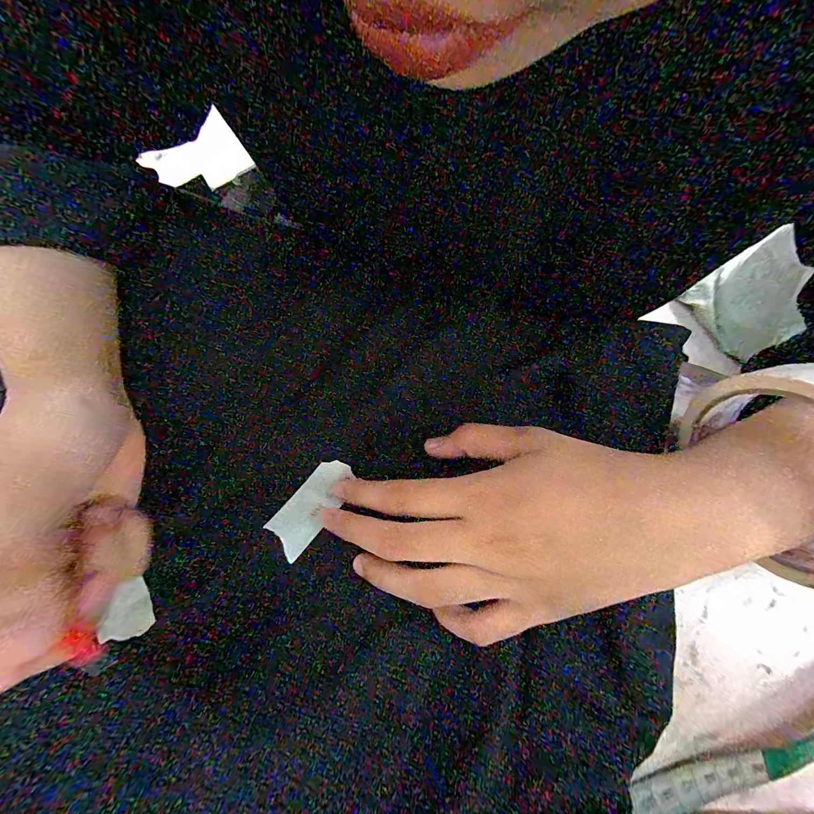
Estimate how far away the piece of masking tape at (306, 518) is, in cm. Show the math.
Edges: (349, 467), (280, 543)
Physical size ≈ 5.7 cm
Size in pixels = sqrt((349 - 280)^2 + (543 - 467)^2) = 103 px
Focal length ≈ 370 px
Depth = focal length * physical size / size in pixels = 370 * 5.7 / 103 = 20.5 cm
